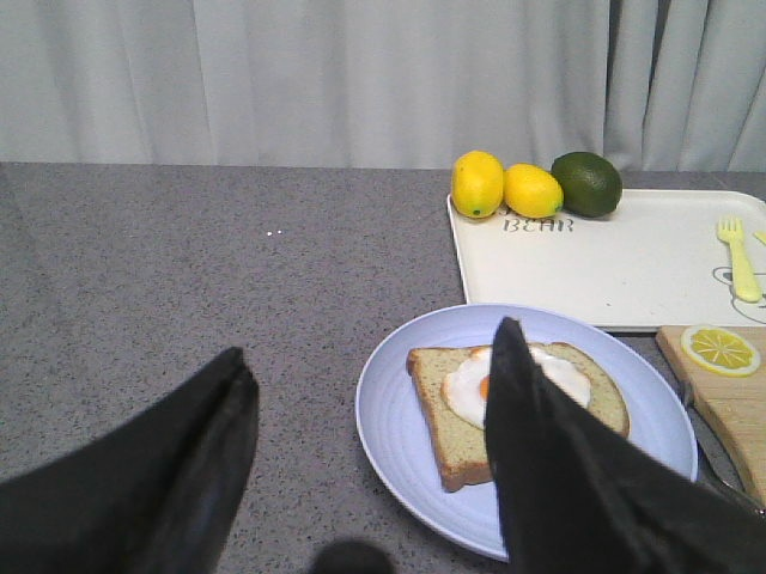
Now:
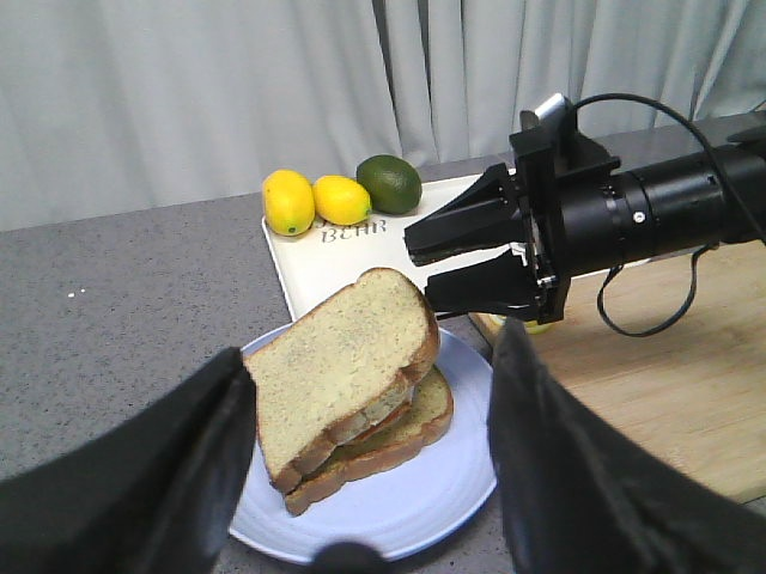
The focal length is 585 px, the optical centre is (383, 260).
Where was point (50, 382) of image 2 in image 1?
[244, 307]
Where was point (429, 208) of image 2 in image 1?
[625, 217]
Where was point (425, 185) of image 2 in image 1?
[625, 192]
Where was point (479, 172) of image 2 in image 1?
[686, 188]
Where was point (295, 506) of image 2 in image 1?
[450, 483]
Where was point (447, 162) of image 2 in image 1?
[650, 170]
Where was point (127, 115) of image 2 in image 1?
[344, 76]
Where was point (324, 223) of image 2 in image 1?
[509, 211]
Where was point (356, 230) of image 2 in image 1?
[540, 224]
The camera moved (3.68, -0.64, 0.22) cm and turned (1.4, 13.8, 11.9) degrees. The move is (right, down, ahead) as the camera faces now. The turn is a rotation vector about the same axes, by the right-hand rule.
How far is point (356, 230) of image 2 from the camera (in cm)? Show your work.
Match in image 1: (540, 224)
Lens distortion: small
Corrected for the turn = (540, 224) rotated by (-1.4, -13.8, -11.9) degrees = (387, 223)
Shift in x = 387 - 356 = 31 px
Pixels from centre = 387 - 383 = 4 px
Depth = (focal length * move right - pixels from centre * move ahead) / shift = (585 * 3.68 - 4 * 0.22) / 31 = (2152.8 - 0.88) / 31 = 2151.92 / 31 = 69.4 cm
